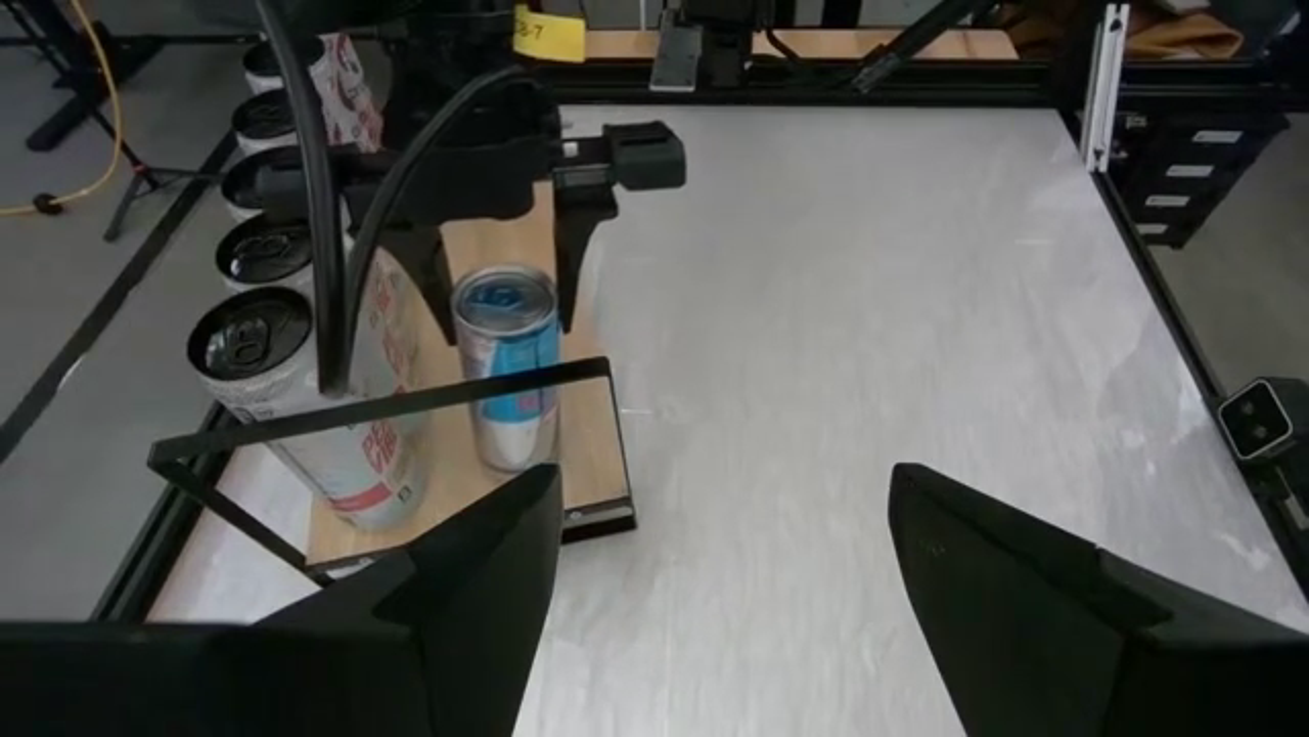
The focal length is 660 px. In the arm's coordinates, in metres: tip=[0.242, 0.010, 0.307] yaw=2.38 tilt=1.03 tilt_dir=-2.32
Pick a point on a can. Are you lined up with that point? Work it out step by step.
Can: pixel (506, 304)
Going straight down, the gripper lands: below the image
Error right in the image ≈ -0.090 m
Error up in the image ≈ 0.178 m
Image right, in the arm's axes = (cos(yaw), sin(yaw)) = (cos(2.38), sin(2.38)) = (-0.724, 0.690)
Image up, in the arm's axes = (-sin(yaw), cos(yaw)) = (-0.690, -0.724)
Move = error right · image right + error up · image up = -0.090 · (-0.724, 0.690) + 0.178 · (-0.690, -0.724) = (-0.058, -0.191) m
Target = tip + move = (0.242, 0.010) + (-0.058, -0.191) = (0.184, -0.181) m
Length of the move = √((-0.058)² + (-0.191)²) = 0.200 m
Lined up (within 0.02 m)? 0.200 ≥ 0.02, so no
